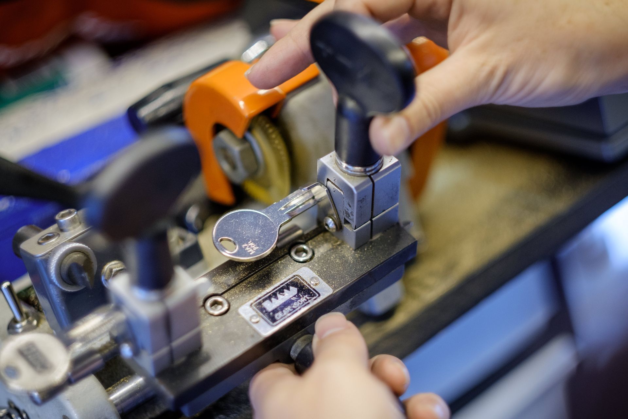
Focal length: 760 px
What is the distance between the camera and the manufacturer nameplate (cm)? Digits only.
26.5

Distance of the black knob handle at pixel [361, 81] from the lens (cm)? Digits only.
23.6

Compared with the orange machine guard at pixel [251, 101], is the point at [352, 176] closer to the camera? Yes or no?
yes

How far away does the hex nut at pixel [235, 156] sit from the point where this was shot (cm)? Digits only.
34.0

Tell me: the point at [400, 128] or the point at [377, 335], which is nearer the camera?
point at [400, 128]

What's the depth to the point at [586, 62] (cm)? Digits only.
30.5

